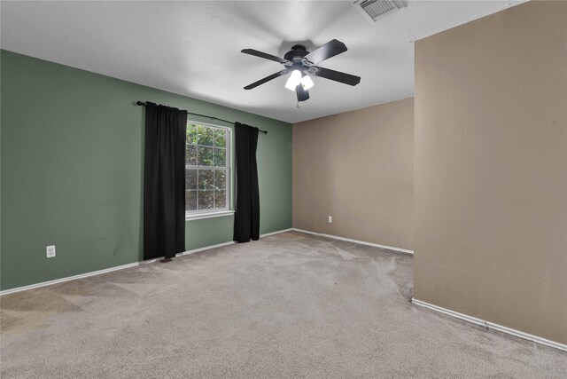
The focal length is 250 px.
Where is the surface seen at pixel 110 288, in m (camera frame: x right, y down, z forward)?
(-1.84, 1.04, 2.61)

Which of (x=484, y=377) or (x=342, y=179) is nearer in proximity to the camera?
(x=484, y=377)

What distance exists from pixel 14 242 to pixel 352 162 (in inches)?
183

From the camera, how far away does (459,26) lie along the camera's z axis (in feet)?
6.70

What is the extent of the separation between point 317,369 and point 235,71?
9.78ft

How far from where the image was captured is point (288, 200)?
5551mm

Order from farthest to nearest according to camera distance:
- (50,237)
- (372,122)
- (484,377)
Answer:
(372,122) → (50,237) → (484,377)

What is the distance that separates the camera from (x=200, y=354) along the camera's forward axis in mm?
1616

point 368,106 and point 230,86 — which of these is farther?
point 368,106

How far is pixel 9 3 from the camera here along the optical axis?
1.82 m

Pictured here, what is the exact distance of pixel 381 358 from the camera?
5.19 ft

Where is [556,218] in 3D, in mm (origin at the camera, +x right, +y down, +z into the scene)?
(1843, 197, 1662)

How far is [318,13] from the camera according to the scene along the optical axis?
1913mm

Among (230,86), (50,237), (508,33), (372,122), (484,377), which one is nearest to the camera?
(484,377)

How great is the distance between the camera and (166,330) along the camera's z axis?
6.14 feet

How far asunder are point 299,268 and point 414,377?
6.12 ft

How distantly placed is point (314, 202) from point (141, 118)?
11.2 feet

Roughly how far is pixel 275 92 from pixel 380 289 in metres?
2.90

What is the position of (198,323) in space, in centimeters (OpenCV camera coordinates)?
(-68, 107, 197)

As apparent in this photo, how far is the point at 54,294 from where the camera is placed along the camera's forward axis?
2463 mm

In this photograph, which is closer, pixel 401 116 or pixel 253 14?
pixel 253 14

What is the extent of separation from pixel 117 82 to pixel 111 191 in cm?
139

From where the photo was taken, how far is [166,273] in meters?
3.02
